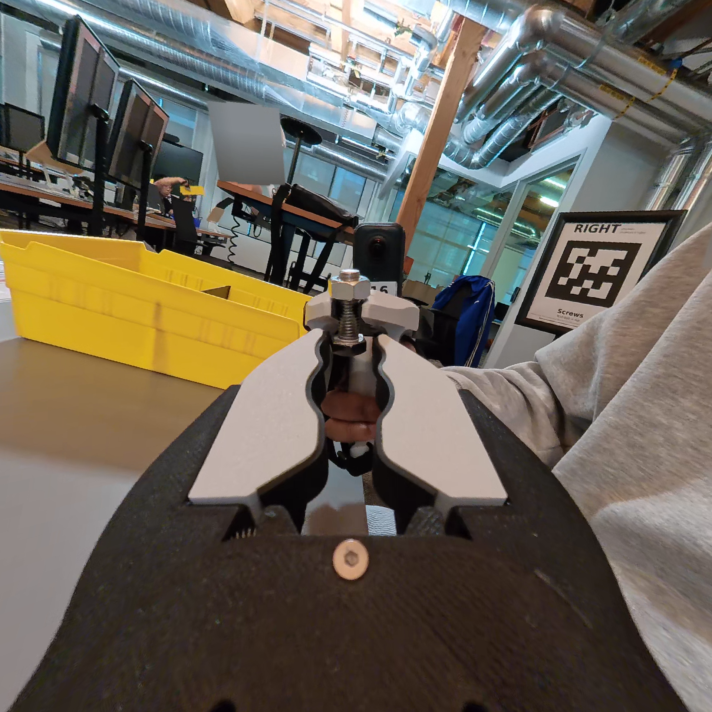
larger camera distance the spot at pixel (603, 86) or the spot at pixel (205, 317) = spot at pixel (603, 86)
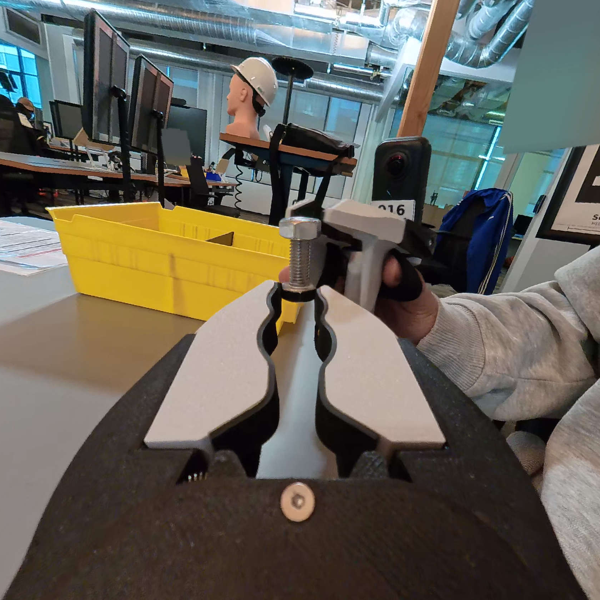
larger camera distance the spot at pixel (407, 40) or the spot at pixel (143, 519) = spot at pixel (407, 40)
